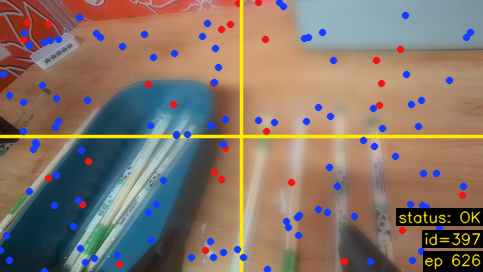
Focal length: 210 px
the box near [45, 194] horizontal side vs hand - Left
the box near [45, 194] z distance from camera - 0.231 m
